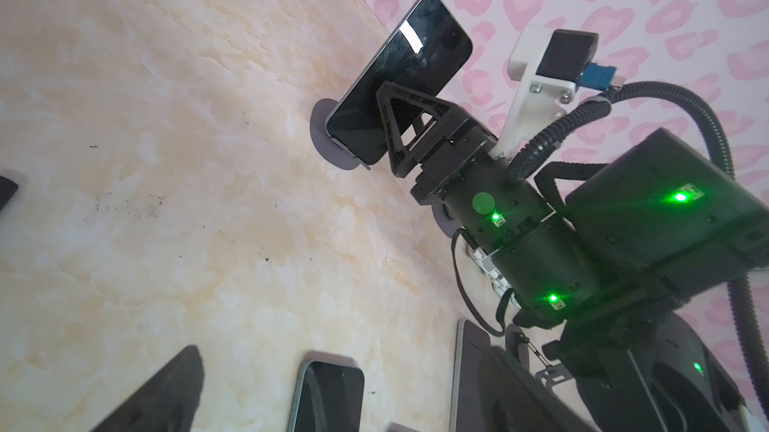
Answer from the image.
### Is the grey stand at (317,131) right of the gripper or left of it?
left

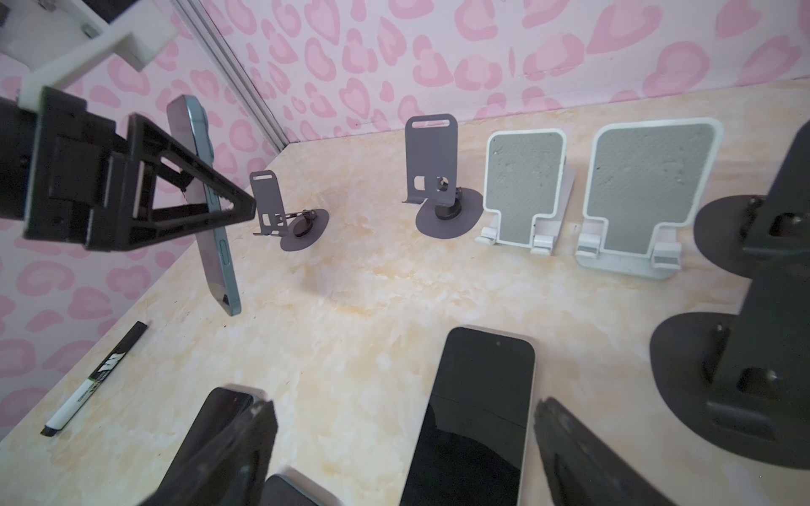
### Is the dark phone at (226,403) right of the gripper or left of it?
left

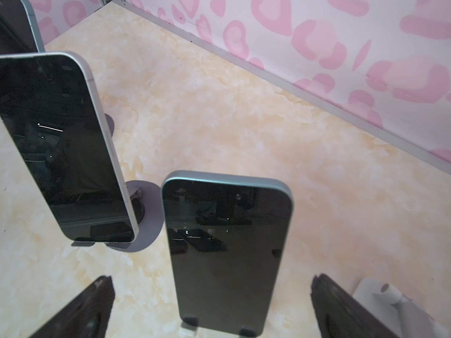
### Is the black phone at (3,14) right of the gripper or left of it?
left

